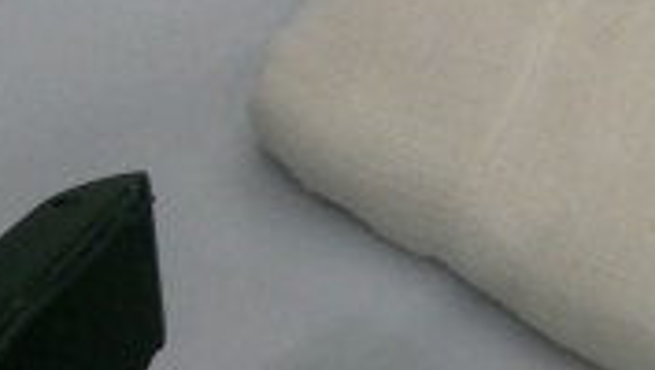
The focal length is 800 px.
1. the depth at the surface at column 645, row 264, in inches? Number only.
5.2
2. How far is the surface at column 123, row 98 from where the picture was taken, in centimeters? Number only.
16.8
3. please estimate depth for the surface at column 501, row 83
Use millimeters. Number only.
151
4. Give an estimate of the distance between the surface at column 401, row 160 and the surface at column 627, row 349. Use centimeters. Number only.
5.0
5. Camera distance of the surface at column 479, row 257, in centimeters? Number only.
13.8
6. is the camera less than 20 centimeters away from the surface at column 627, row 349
Yes
